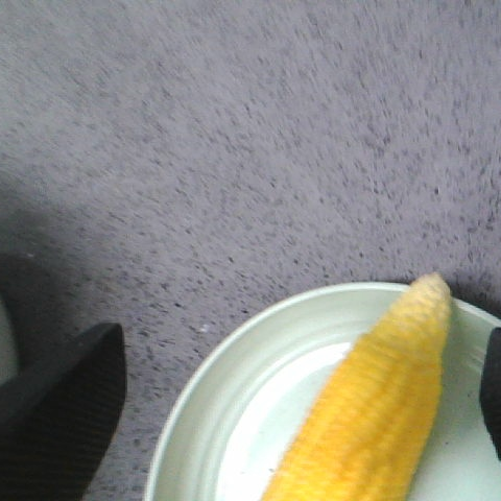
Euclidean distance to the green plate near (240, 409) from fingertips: 14.6 centimetres
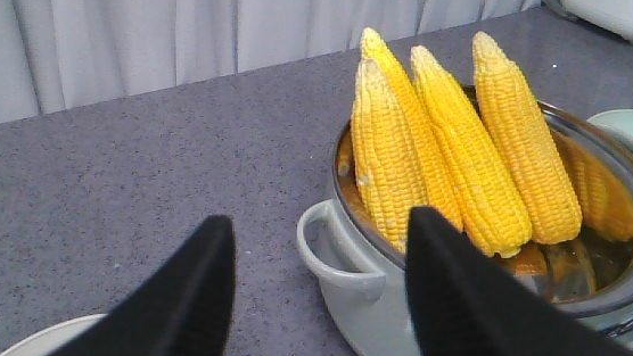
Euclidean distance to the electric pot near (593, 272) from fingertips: 39.4 centimetres
